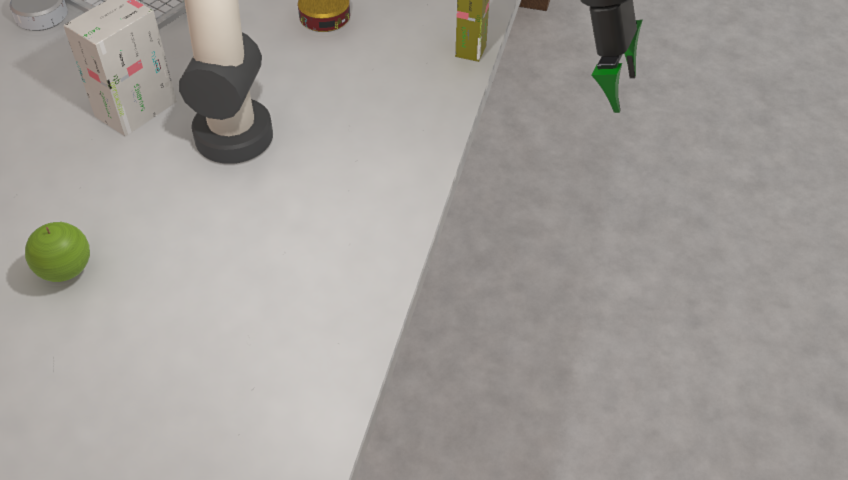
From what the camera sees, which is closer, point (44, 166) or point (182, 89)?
point (182, 89)

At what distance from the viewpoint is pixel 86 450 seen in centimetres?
103.1

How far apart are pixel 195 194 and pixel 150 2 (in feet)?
1.47

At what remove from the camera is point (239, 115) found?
1.30m

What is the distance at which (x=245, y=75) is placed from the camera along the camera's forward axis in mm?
1249

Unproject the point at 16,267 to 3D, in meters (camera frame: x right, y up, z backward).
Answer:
(-0.525, -0.035, -1.202)

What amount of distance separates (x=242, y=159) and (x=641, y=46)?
1.82 meters

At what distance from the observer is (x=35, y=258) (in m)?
1.14

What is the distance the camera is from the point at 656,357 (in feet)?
6.84

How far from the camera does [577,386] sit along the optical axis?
2.03m

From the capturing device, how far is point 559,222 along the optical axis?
2.35 meters

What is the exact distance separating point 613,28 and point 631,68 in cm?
12.2

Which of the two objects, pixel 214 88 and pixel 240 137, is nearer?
pixel 214 88

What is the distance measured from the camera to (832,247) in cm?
229.9

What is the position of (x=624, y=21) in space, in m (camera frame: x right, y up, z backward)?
(0.233, 0.254, -1.083)

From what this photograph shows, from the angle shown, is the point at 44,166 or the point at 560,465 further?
the point at 560,465

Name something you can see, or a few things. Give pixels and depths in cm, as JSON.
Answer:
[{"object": "can", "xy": [324, 14], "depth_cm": 150.5}]

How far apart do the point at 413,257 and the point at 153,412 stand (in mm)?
375
